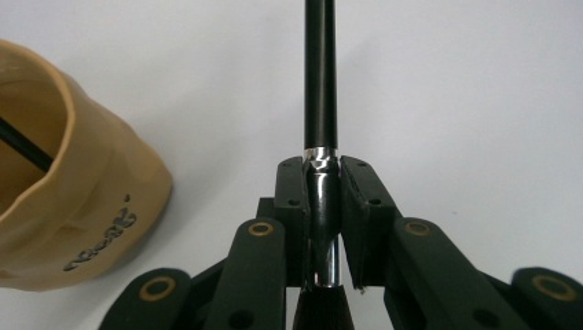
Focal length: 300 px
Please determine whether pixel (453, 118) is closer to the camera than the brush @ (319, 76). Nope
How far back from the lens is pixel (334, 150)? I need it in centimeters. 9.0 cm
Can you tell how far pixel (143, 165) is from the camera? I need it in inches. 5.1 in
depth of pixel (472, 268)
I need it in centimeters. 5.7 cm
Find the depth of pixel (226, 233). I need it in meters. 0.155 m
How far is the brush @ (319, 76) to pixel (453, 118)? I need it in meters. 0.115 m
